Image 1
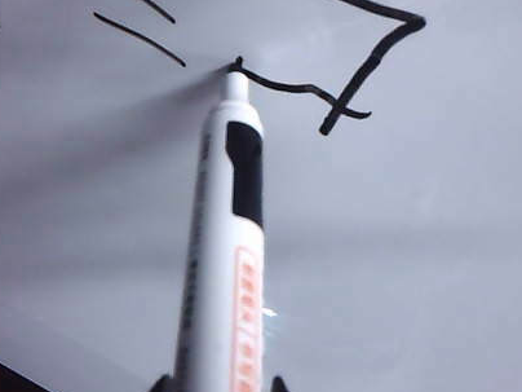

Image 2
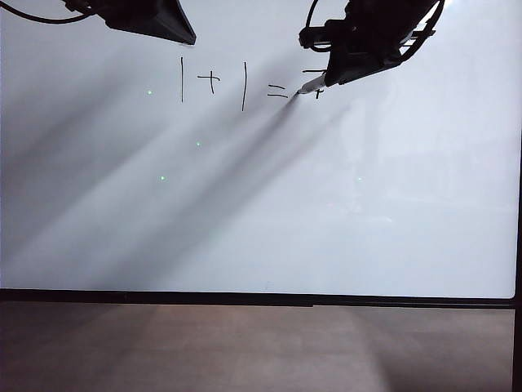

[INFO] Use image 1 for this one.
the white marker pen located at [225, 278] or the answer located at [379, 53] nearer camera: white marker pen
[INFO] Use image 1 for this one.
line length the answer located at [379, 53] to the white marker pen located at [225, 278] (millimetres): 69
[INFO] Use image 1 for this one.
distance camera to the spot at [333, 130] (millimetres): 160
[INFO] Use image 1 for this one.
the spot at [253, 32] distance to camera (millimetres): 151
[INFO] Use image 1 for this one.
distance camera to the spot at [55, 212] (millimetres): 252
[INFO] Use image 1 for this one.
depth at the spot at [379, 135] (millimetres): 154
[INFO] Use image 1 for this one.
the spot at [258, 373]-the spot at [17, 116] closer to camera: spot at [258, 373]
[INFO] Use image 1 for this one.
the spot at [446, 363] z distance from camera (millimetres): 203
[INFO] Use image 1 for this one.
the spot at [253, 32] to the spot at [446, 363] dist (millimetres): 130
